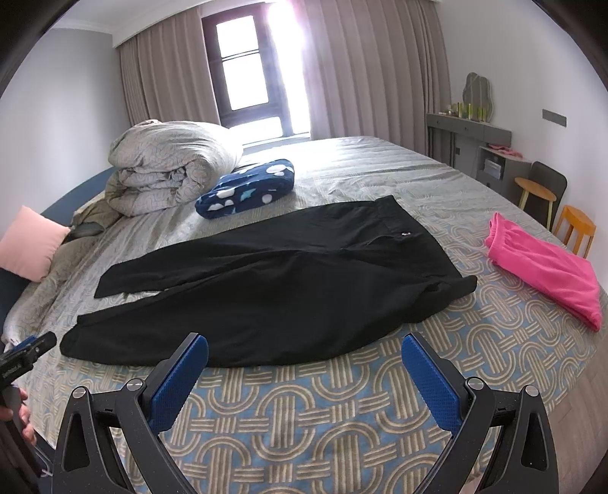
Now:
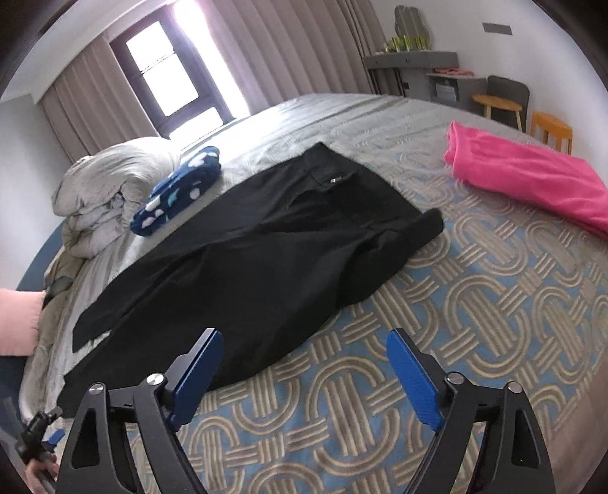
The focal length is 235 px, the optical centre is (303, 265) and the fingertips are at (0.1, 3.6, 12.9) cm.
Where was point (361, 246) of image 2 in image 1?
[427, 288]
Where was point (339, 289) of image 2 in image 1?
[407, 311]
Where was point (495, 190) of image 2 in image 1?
[512, 272]
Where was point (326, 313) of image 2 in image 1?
[394, 324]
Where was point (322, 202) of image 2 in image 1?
[394, 249]
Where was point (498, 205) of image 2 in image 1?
[512, 283]
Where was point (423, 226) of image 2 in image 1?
[464, 285]
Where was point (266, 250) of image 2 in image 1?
[350, 271]
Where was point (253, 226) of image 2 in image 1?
[336, 249]
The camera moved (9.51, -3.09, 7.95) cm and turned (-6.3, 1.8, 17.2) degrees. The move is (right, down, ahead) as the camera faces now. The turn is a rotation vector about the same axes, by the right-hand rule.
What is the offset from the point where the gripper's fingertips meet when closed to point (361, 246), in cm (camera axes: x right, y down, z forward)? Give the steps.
Match in image 1: (427, 288)
Lens distortion: too large to triangulate
Depth: about 18.9 cm
Right of the camera = (x - centre x) * depth / focal length = (361 - 303) * 18.9 / 235 = 4.7 cm
Down from the camera = (y - centre y) * depth / focal length = (246 - 265) * 18.9 / 235 = -1.5 cm
From the fingertips = (right, down, depth) - fingertips = (4.7, -1.5, 18.9) - (0.1, 3.6, 12.9) = (4.6, -5.1, 6.0) cm
If I closed now, would that point be between the fingertips? no
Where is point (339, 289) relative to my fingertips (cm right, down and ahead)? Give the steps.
Match in image 1: (407, 311)
Lens distortion: too large to triangulate
Depth: about 18.8 cm
Right of the camera = (x - centre x) * depth / focal length = (339 - 303) * 18.8 / 235 = 2.9 cm
Down from the camera = (y - centre y) * depth / focal length = (289 - 265) * 18.8 / 235 = 1.9 cm
From the fingertips = (right, down, depth) - fingertips = (2.9, 1.9, 18.8) - (0.1, 3.6, 12.9) = (2.8, -1.7, 5.9) cm
If I closed now, would that point be between the fingertips? no
